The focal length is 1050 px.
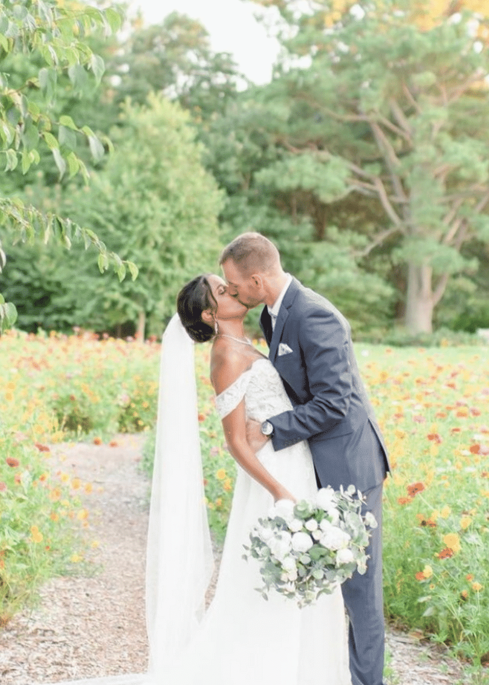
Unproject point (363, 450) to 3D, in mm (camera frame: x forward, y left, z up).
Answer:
(4008, -451, -409)

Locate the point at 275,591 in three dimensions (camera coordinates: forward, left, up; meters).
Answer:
(3.97, -0.11, -0.93)

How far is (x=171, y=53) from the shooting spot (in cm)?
3192

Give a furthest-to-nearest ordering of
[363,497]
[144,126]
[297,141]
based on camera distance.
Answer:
[297,141], [144,126], [363,497]

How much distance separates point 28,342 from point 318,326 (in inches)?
377

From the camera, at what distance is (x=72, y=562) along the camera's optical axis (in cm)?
627

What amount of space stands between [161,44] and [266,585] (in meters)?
30.1

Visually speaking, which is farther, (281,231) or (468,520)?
(281,231)

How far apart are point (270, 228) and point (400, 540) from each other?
23937 millimetres

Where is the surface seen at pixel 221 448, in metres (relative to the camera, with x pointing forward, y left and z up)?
(7.25, 0.16, -0.72)

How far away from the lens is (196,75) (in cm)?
3249

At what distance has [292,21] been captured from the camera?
92.7 ft

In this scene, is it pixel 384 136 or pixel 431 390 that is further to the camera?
pixel 384 136

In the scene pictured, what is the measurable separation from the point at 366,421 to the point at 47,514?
2.52 metres

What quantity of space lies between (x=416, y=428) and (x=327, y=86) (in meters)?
20.8

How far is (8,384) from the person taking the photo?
8.48 meters

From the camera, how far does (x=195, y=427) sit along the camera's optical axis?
4.34 m

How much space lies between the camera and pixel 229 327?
408 cm

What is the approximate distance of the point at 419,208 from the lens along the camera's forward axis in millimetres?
26299

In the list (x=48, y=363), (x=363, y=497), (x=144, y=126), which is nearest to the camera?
(x=363, y=497)

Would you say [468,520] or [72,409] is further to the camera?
[72,409]

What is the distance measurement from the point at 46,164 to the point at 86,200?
16.1 ft

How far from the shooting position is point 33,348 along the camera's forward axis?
40.1ft
